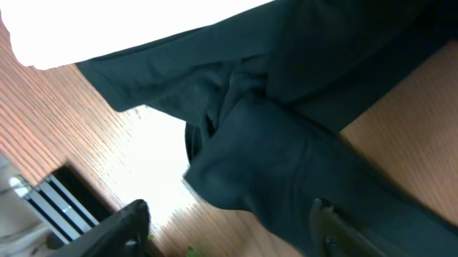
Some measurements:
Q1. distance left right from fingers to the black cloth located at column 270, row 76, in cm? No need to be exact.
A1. 3 centimetres to the right

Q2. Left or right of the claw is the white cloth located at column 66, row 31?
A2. left

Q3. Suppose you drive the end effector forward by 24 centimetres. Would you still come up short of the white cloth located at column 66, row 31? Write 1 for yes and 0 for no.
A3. 0

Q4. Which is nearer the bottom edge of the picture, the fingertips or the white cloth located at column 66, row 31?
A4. the fingertips

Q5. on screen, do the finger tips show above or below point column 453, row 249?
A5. above

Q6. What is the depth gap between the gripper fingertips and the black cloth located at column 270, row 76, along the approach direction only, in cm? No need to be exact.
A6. 13 centimetres

